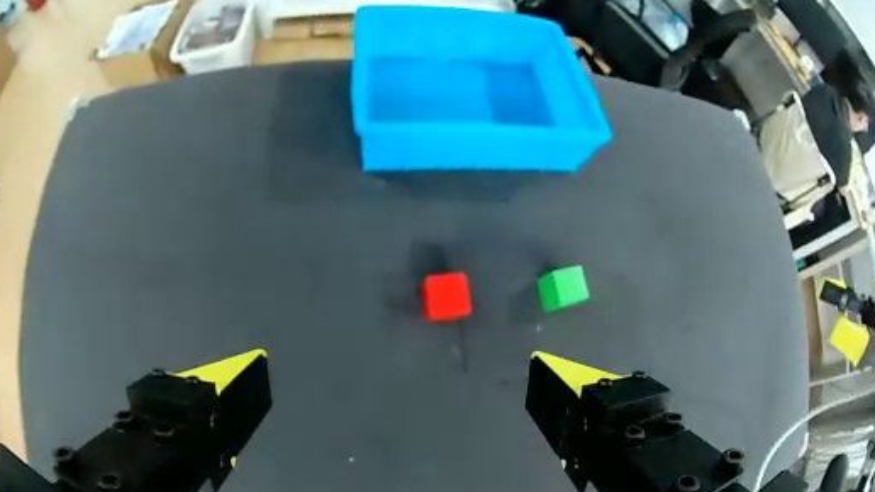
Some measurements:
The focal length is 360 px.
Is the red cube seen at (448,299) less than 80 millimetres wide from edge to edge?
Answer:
Yes.
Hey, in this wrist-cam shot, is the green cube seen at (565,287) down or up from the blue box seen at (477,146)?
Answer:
Down.
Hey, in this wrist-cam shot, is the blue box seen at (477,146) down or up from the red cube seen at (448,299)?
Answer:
Up.
